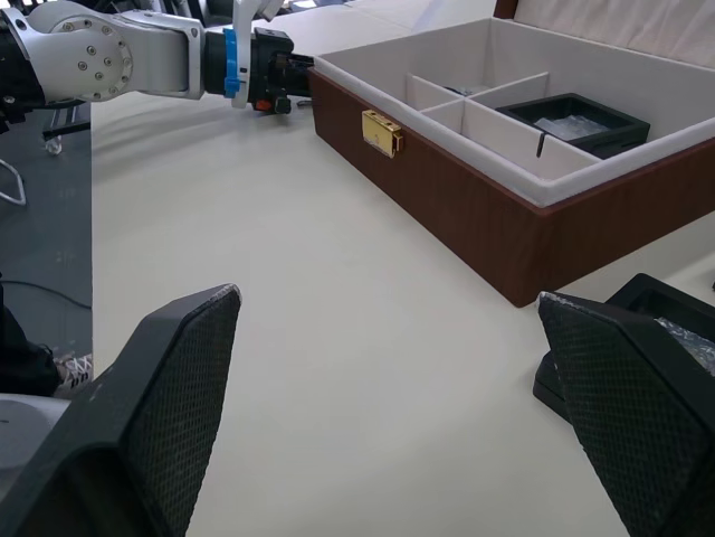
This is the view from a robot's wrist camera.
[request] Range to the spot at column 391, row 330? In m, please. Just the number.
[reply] 0.189
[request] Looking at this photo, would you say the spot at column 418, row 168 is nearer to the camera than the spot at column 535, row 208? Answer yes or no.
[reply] No.
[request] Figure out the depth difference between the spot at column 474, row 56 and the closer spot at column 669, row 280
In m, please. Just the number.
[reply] 0.163
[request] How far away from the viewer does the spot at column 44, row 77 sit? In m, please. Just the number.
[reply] 0.294
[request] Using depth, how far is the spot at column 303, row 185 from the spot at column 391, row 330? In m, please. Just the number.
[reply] 0.138
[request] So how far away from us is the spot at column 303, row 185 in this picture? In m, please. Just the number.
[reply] 0.289
